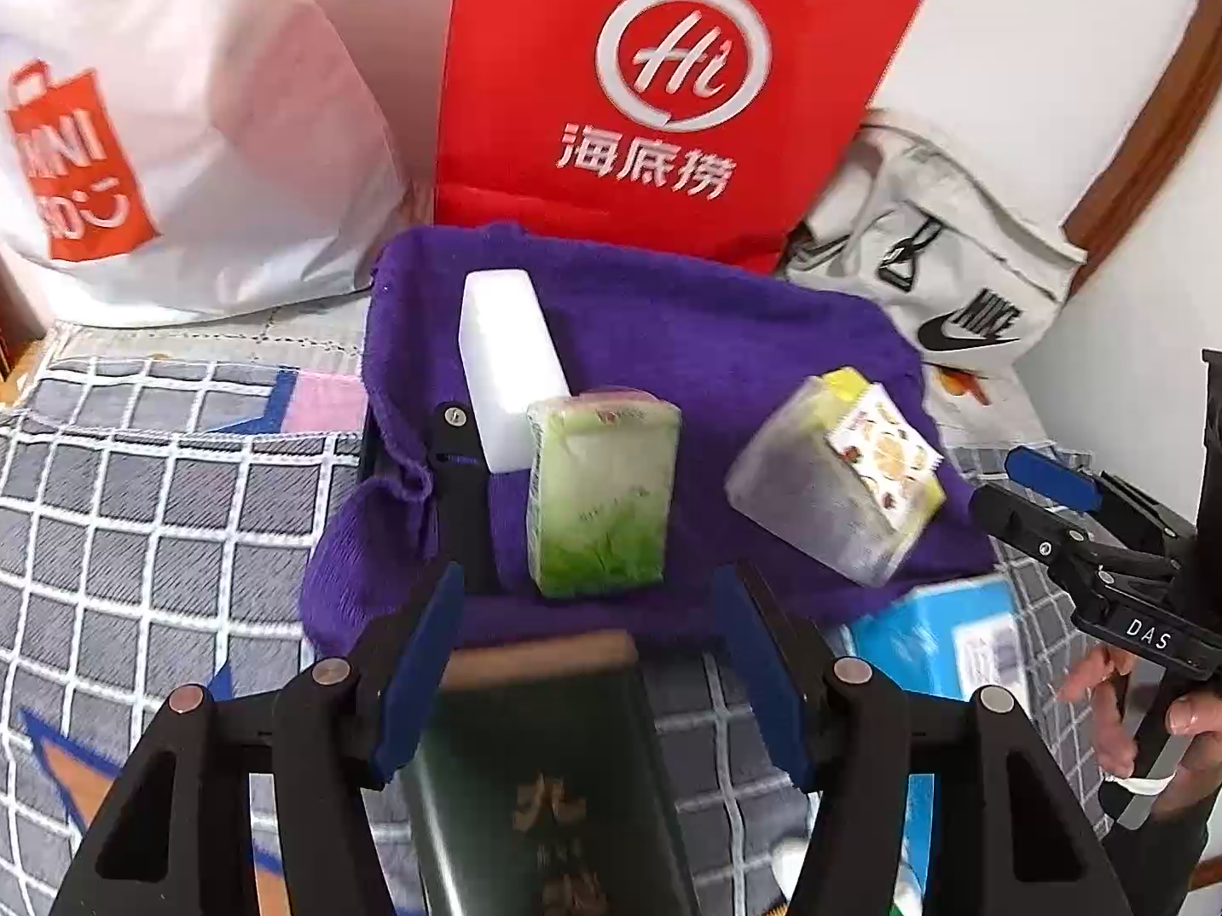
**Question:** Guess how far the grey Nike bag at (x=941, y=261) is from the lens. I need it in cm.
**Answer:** 30.8 centimetres

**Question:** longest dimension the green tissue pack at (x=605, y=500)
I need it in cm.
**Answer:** 7.8 centimetres

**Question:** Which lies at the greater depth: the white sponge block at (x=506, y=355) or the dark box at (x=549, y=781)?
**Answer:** the white sponge block

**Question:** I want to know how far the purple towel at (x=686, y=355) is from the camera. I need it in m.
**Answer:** 0.304 metres

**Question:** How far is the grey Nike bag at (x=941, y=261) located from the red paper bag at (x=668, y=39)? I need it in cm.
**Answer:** 25.7 centimetres

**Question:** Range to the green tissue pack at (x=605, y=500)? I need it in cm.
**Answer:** 18.9 centimetres

